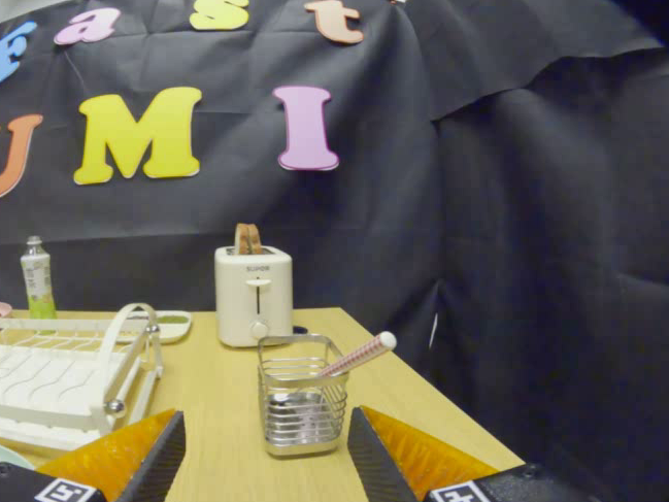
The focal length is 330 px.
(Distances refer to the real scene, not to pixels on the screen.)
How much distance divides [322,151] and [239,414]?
30.64 inches

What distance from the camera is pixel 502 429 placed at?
0.627 m

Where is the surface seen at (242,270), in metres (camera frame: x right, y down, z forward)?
(-0.134, 0.032, 0.475)

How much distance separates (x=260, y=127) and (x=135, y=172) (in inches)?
14.11

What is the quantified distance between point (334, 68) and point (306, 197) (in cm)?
50.9

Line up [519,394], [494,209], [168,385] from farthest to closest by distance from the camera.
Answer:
[494,209], [519,394], [168,385]

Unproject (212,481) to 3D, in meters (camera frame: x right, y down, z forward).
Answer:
(-0.089, 0.213, 0.191)

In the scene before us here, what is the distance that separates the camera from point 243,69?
0.816 metres

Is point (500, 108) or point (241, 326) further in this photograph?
point (500, 108)

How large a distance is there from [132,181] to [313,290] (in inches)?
23.04

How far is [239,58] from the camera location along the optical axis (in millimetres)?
811

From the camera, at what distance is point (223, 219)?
2.628 ft

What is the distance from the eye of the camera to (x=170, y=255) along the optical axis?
75.6cm

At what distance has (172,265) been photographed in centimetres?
75.8

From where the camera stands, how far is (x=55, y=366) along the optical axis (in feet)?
1.002

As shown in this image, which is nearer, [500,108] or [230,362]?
[230,362]

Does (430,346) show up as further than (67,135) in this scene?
Yes

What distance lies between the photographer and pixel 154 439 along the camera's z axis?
9.4cm

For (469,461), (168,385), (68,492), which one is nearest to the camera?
(68,492)

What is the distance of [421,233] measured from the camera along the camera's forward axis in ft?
3.172

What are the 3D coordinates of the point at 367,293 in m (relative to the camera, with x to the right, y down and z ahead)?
(0.094, 0.134, 0.926)

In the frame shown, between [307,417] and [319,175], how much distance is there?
0.748m

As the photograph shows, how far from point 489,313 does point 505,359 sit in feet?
0.455
